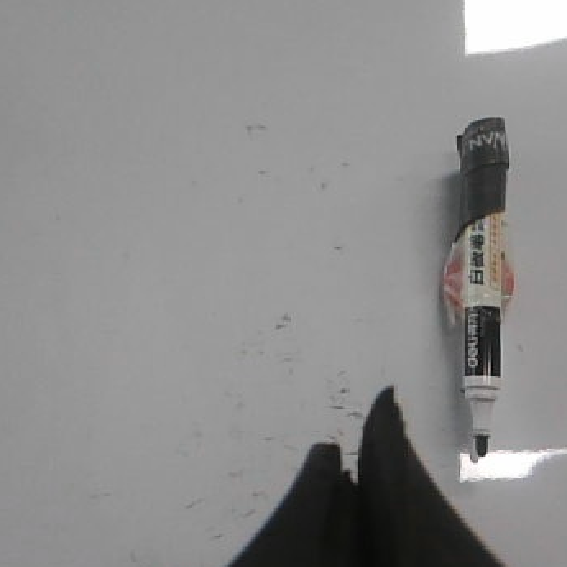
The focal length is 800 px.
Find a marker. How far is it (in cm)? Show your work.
Pixel: (482, 145)
Endpoints: (483, 120), (483, 456)
Size in pixels = 456 - 120 = 336 px
Actual size ≈ 13.6 cm
Distance from the camera = focal length · actual size / size in pixels = 800 · 13.6 / 336 = 32.4 cm
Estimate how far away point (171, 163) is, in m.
0.37
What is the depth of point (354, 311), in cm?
34.6
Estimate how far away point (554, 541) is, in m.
0.32
